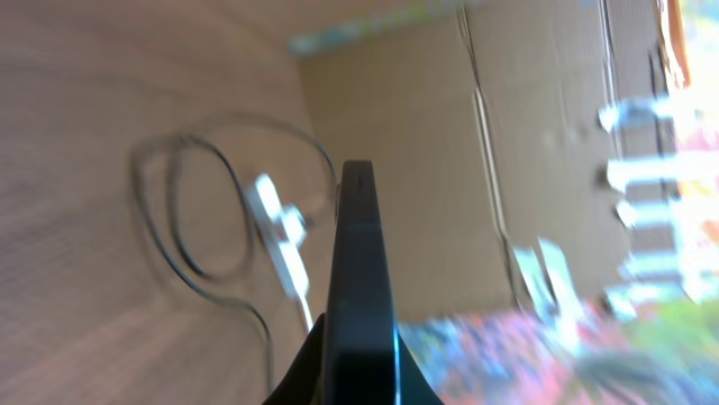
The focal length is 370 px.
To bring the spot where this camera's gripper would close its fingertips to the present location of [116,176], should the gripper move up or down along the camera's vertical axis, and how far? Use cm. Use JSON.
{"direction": "up", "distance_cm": 5.9}

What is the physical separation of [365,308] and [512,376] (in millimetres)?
1209

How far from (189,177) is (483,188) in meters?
0.736

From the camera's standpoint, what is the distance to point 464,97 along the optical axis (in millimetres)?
909

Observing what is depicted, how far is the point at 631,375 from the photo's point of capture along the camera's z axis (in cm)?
102.4

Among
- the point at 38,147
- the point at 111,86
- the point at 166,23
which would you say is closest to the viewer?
the point at 38,147

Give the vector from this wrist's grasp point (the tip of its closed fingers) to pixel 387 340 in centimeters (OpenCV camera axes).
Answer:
(0.6, -1.0, -3.1)

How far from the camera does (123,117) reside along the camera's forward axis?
13.94 inches

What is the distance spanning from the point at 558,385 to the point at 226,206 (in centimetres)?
108.9

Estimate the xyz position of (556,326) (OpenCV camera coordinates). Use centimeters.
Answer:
(55.1, 34.6, 101.8)

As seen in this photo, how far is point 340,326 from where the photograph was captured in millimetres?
66

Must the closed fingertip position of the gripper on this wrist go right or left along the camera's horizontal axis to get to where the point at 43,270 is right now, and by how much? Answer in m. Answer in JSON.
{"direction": "left", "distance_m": 0.225}

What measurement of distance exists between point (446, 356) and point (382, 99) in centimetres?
76.7

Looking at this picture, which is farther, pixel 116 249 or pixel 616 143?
pixel 616 143

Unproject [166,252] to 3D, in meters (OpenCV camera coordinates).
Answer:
(-0.201, 0.051, 0.377)

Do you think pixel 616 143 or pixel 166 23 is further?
pixel 616 143

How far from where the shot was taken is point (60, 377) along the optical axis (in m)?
0.255

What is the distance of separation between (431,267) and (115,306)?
0.824 m

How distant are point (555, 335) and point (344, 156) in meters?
0.779

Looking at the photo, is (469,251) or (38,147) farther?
(469,251)

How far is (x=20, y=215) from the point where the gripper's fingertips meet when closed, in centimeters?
28.3

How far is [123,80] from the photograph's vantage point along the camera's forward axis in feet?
1.193

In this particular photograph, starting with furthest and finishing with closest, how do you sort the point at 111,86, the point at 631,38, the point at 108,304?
the point at 631,38 → the point at 111,86 → the point at 108,304

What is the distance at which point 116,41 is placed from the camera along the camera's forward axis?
1.201 feet

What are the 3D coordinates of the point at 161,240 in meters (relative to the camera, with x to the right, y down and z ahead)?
(-0.205, 0.037, 0.373)

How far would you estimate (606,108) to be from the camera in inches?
34.28

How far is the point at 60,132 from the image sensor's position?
11.40 inches
